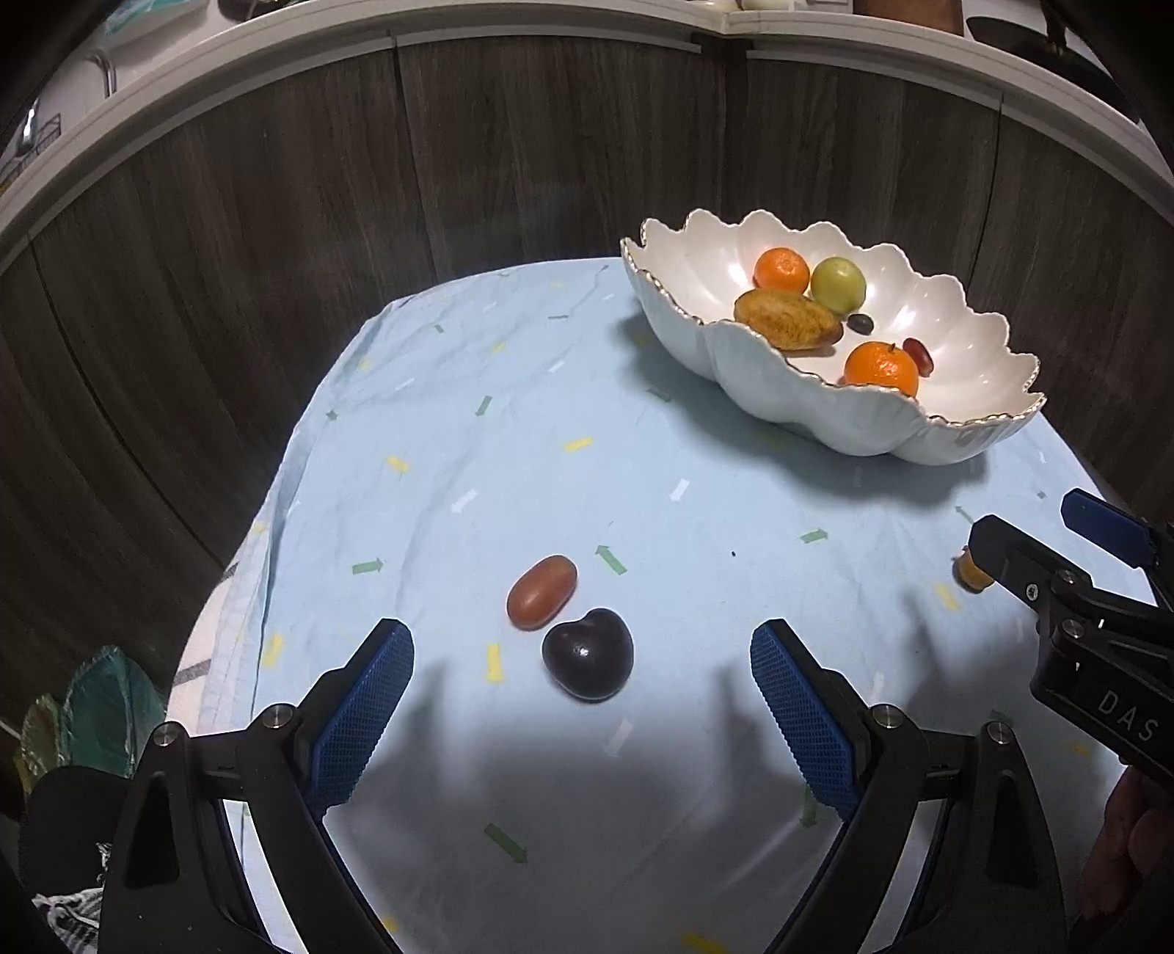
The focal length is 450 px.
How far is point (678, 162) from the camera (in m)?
0.48
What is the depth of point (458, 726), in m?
0.13
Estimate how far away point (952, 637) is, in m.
0.14
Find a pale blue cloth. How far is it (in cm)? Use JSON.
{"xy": [513, 456], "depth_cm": 21.8}
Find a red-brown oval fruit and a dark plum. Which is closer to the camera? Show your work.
Red-brown oval fruit: pixel (541, 591), depth ≈ 15.4 cm
Dark plum: pixel (588, 652), depth ≈ 13.0 cm
Depths: 13.0 < 15.4
Closer to the camera: dark plum
